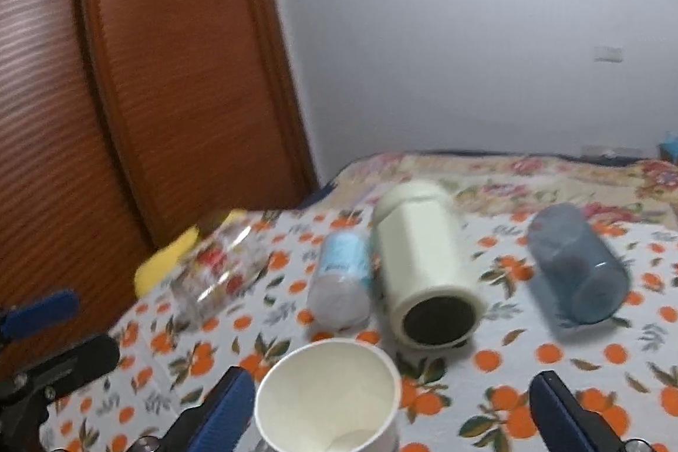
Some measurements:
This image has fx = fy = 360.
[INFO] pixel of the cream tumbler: <425, 275>
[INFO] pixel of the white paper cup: <331, 410>
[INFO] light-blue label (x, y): <346, 252>
